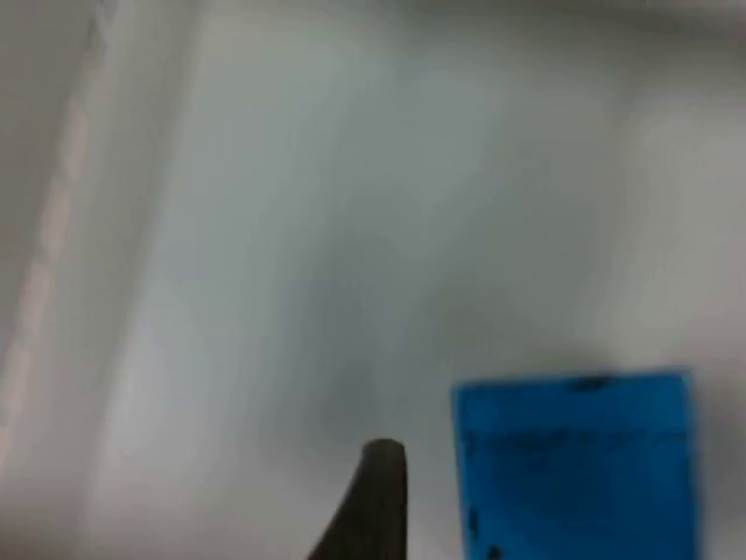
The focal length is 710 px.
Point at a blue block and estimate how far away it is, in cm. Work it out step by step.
Position in the image: (575, 461)
Edges: (459, 476), (695, 464)
Size in pixels = √((695 − 459)² + (476 − 464)²) = 236 px
Actual size ≈ 5.4 cm
Distance from the camera = focal length × actual size ÷ size in pixels = 710 × 5.4 ÷ 236 = 16.2 cm
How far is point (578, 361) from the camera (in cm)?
22.6
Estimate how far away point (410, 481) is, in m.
0.219
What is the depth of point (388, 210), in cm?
23.6
